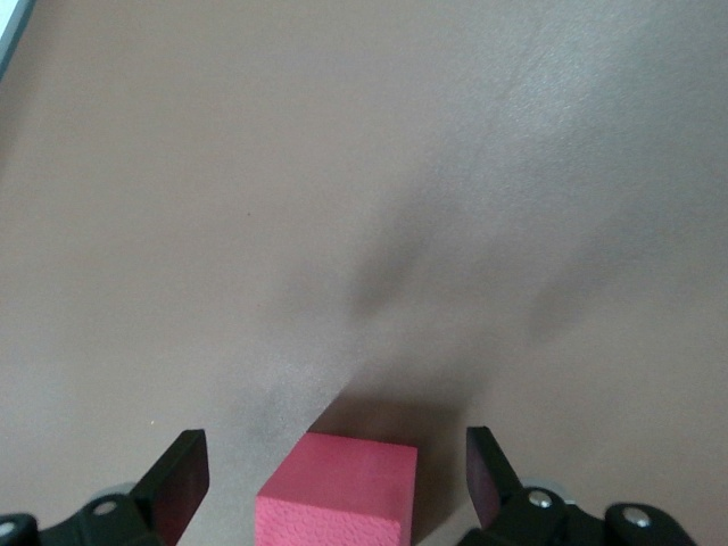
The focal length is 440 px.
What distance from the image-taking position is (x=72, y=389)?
10.49 inches

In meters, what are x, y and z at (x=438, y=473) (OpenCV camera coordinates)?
(0.037, 0.102, 0.225)

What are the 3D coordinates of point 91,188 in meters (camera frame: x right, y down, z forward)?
(-0.155, -0.049, 0.247)

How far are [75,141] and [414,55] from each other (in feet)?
0.633

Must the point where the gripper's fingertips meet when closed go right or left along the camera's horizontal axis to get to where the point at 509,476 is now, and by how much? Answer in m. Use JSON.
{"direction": "right", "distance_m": 0.049}

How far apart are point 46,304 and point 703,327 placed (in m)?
0.348

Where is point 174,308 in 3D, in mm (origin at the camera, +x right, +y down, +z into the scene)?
(-107, 19, 245)

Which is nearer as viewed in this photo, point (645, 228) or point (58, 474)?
point (645, 228)

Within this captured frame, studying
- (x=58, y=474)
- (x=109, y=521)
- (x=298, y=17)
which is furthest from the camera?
(x=58, y=474)

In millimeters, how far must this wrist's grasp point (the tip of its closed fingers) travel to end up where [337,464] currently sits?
52

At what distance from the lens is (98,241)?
0.820 feet

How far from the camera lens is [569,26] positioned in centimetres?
18.8

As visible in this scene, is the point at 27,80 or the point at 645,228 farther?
the point at 27,80

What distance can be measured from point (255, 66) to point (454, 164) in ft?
0.364

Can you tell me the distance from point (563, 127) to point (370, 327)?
0.421 feet

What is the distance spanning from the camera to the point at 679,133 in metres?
0.184

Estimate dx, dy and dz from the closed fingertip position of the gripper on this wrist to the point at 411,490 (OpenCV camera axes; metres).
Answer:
(0.031, 0.036, 0.029)

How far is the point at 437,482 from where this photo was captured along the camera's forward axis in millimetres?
226

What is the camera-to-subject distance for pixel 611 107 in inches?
7.40

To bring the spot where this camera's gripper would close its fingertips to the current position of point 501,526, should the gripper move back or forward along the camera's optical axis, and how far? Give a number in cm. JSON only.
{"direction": "back", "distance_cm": 7.1}

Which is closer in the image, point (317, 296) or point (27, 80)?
point (317, 296)

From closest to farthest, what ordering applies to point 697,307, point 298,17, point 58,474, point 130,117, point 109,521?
point 109,521, point 697,307, point 298,17, point 130,117, point 58,474

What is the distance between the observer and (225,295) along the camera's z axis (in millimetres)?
238

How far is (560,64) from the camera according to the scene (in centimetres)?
19.0

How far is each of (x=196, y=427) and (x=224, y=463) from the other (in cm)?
2.6

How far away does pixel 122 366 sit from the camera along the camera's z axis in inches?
10.12

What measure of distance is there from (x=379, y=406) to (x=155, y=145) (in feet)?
0.602
